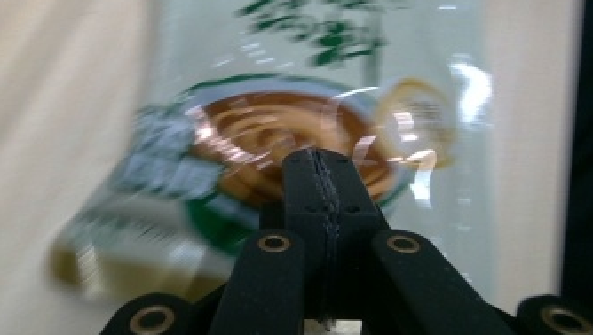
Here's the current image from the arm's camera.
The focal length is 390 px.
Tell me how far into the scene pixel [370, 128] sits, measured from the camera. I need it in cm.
Somewhere near 11 cm.
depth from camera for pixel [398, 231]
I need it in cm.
Approximately 7 cm.
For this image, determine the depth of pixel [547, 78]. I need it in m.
I'd say 0.14 m.
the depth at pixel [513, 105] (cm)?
It's 14 cm away.
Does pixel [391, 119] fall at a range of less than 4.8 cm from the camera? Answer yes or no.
No
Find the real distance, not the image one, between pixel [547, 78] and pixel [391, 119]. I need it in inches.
About 3 in.
